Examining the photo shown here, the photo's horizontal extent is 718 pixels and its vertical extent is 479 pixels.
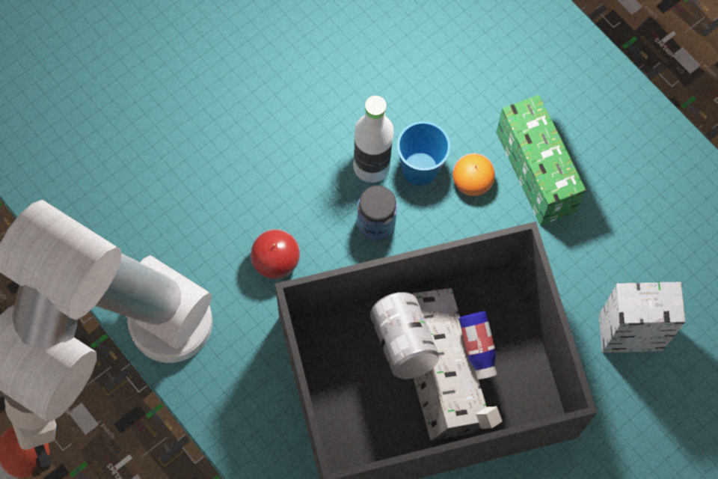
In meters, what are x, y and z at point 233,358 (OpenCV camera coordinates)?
(-0.195, 0.185, 2.268)

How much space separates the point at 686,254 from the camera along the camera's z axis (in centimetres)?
234.0

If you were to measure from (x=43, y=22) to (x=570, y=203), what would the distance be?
0.936 meters

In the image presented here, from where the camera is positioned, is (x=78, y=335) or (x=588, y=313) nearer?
(x=588, y=313)

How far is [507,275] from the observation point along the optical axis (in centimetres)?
231.9

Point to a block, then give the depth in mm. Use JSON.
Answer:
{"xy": [488, 418], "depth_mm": 2141}

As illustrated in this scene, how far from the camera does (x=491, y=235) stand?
7.098 ft

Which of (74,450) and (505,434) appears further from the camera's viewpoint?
(74,450)

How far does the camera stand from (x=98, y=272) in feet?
5.476

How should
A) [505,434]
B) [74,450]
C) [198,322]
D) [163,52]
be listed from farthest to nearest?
[74,450], [163,52], [198,322], [505,434]

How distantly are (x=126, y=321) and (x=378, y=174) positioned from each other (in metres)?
0.462

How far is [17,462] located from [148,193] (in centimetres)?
57.0

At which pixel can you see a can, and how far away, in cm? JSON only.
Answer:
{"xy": [404, 335], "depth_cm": 212.1}

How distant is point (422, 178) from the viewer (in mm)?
2329

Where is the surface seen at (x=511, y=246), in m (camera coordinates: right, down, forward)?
(0.234, 0.011, 2.227)

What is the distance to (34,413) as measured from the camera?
1.780m

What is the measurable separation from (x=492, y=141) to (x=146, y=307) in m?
0.706

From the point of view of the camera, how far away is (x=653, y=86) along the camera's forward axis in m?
2.440

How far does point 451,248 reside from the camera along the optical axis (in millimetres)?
2161
